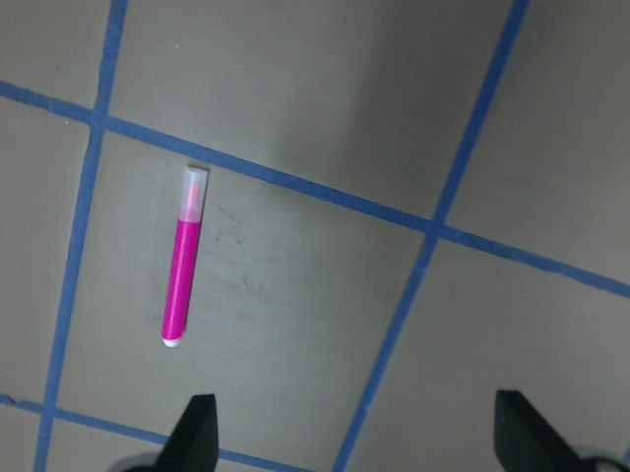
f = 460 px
Range to the point at (x=529, y=24)?
11.5 inches
Range to the point at (x=311, y=108)?
12.0 inches
Range to the point at (x=224, y=355)?
14.2 inches
